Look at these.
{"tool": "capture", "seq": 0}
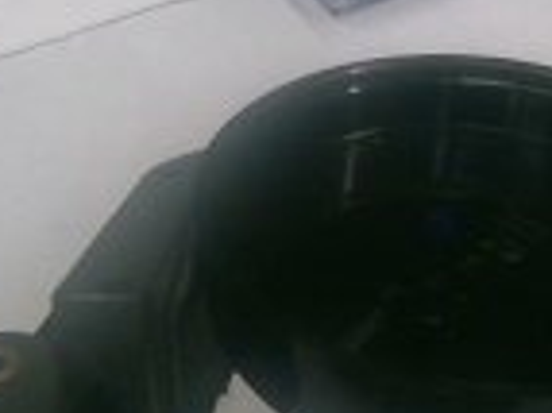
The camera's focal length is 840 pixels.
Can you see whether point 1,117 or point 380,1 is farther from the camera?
point 380,1
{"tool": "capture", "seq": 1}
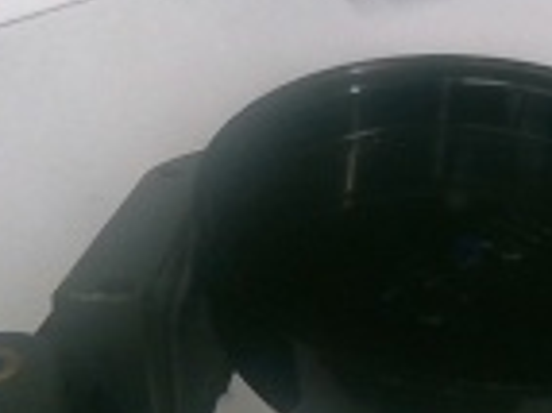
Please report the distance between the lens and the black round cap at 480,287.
0.084 m
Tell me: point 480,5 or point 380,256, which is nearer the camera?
point 380,256
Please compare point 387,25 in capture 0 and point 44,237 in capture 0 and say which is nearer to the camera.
point 44,237 in capture 0
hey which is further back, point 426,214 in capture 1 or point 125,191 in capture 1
point 125,191 in capture 1
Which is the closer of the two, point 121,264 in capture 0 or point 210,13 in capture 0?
point 121,264 in capture 0
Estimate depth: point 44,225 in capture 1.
0.163 m
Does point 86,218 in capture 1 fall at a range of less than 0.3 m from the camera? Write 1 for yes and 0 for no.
1
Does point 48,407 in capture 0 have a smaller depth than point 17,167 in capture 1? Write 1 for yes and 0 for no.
1
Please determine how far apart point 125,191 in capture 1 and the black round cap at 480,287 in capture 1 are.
0.099 m
